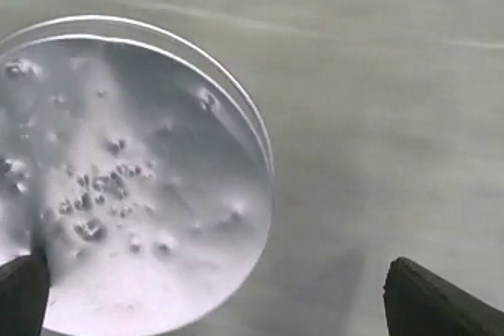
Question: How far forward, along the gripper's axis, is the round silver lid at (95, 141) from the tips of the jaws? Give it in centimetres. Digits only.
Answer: 1.2

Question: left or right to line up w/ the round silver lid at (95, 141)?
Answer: left

